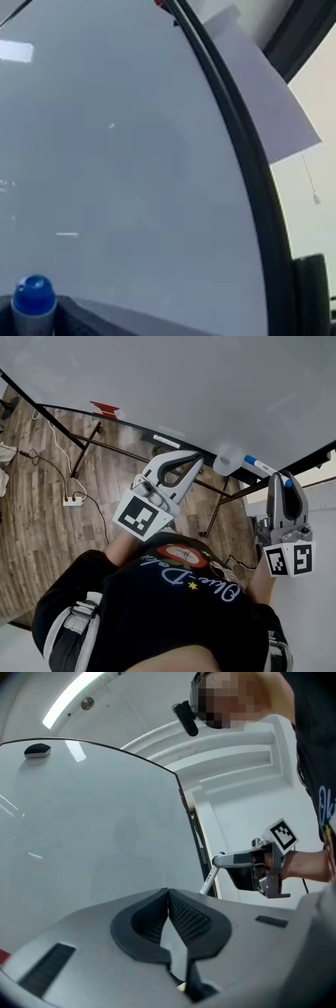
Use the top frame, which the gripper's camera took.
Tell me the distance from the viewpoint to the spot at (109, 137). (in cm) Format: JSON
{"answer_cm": 24.9}
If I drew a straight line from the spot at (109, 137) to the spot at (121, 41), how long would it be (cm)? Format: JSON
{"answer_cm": 13.0}
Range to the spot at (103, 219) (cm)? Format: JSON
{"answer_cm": 22.1}
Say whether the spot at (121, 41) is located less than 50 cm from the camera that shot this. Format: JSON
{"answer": true}
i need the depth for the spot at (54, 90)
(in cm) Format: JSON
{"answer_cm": 30.0}
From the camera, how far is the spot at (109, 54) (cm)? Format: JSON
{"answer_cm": 28.5}
